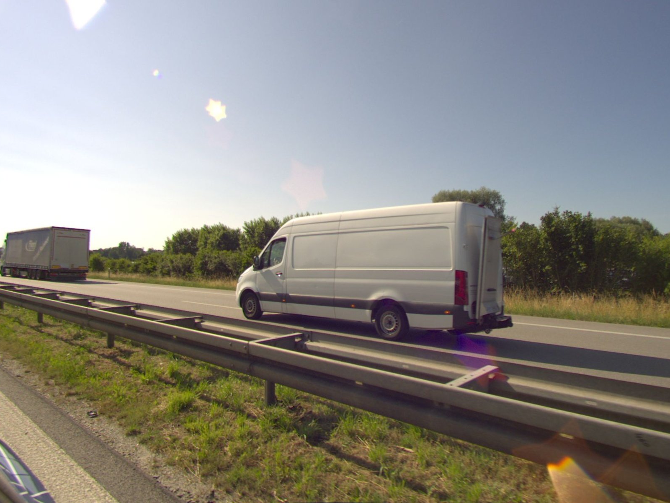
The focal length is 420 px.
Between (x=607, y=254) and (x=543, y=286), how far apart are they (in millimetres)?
927

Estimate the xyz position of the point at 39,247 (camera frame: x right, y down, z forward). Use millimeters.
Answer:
(-22828, -298, 32398)

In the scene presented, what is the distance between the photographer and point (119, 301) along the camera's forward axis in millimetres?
15939

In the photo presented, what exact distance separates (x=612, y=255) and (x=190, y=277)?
4356cm

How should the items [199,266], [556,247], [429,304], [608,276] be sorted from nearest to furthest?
[608,276], [556,247], [429,304], [199,266]

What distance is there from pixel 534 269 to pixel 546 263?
21 centimetres

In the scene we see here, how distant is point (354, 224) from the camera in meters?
8.79

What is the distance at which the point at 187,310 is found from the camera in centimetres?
1292

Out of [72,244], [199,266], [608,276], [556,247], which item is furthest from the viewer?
[199,266]

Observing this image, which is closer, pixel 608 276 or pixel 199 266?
pixel 608 276

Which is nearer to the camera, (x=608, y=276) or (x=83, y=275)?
(x=608, y=276)

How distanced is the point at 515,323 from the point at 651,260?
1.94m

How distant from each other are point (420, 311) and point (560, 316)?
7.45 feet

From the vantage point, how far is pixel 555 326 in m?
6.04

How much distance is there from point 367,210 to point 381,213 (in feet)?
0.97

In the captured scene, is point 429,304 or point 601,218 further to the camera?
point 429,304

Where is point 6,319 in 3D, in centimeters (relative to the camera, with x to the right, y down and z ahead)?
(-767, 154, 980)

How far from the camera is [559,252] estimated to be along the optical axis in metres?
6.12

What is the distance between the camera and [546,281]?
20.3 ft

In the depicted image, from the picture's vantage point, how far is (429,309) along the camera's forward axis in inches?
290

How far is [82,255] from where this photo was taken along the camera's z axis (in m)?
30.2

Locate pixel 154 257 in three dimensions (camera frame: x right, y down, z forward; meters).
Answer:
(-25.22, 0.82, 58.50)

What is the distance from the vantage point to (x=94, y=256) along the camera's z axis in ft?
101
